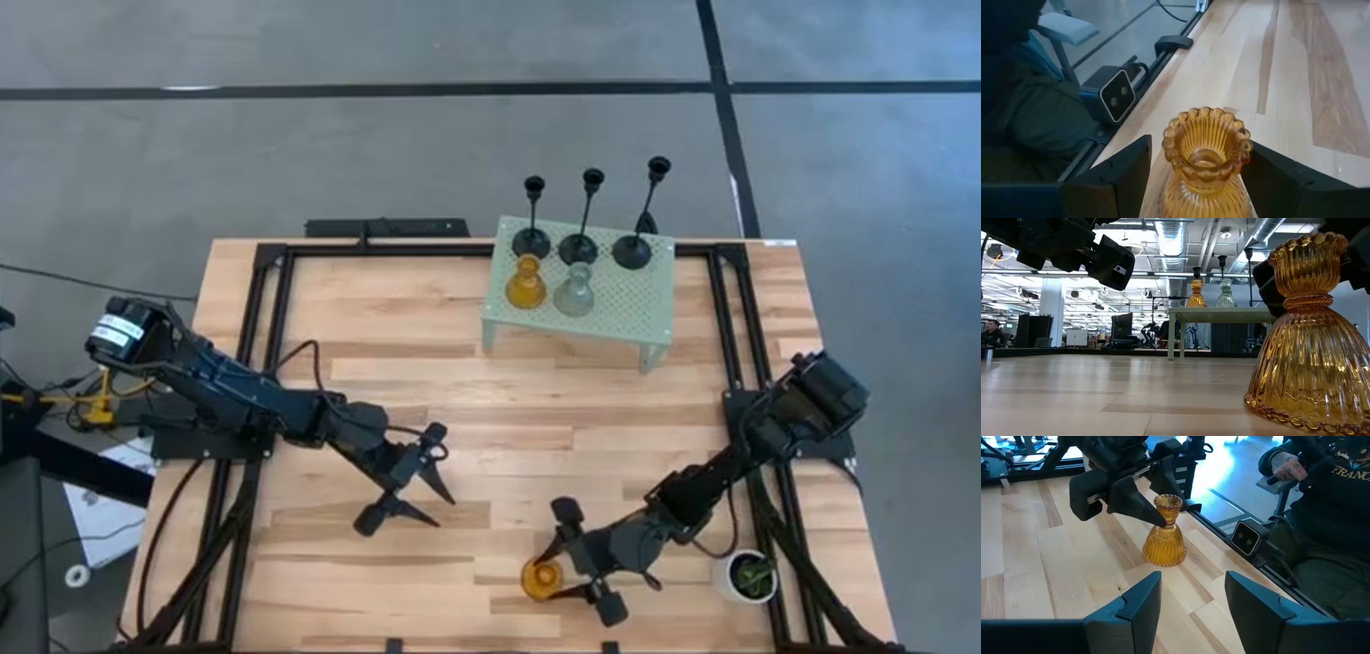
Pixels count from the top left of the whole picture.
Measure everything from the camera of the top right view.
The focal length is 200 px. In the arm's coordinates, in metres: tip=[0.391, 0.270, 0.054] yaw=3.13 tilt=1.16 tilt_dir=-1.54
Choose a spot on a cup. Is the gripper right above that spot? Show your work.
Cup: pixel (1173, 136)
Going straight down, the gripper lands at: (1195, 144)
Error right in the picture ≈ -0.010 m
Error up in the picture ≈ -0.008 m (measured in the arm's xy plane; from this camera angle, the point appears above the landing spot)
Picture right, in the arm's axes = (cos(yaw), sin(yaw)) = (cos(3.13), sin(3.13)) = (-1.000, 0.012)
Picture up, in the arm's axes = (-sin(yaw), cos(yaw)) = (-0.012, -1.000)
Move = error right * picture right + error up * picture up = -0.010 * (-1.000, 0.012) + (-0.008) * (-0.012, -1.000) = (0.010, 0.008) m
Goal = tip + move = (0.391, 0.270) + (0.010, 0.008) = (0.401, 0.278) m
Length of the move = sqrt(0.010^2 + 0.008^2) = 0.013 m
Lined up (within 0.02 m)? 0.013 < 0.02, so yes
